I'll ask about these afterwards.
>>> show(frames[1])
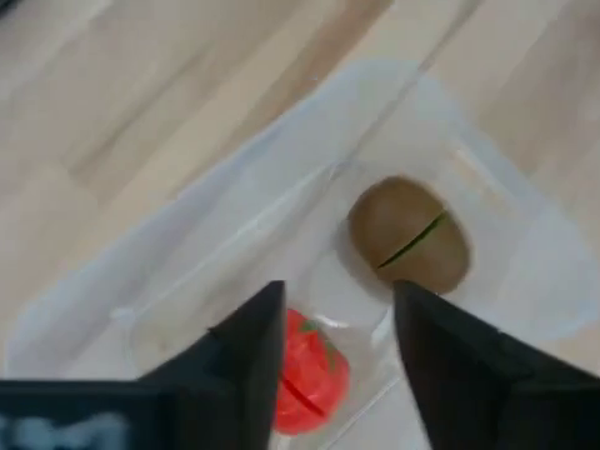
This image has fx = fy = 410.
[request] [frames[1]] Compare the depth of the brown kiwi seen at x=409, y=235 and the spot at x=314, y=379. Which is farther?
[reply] The brown kiwi seen at x=409, y=235
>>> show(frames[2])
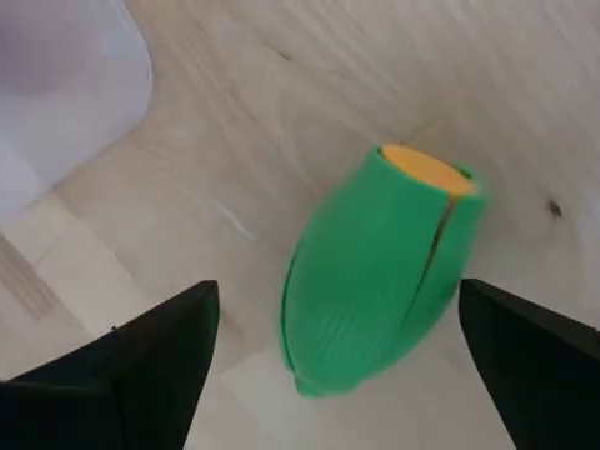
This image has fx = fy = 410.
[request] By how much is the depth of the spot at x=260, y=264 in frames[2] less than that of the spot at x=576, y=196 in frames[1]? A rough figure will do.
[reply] 9 cm
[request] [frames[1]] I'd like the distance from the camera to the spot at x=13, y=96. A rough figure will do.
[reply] Approximately 23 cm
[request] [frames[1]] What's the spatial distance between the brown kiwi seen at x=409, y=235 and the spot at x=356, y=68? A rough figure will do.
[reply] Approximately 12 cm
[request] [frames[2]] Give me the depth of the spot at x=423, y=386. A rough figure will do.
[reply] Approximately 16 cm
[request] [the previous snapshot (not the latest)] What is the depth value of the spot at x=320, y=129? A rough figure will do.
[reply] Approximately 24 cm
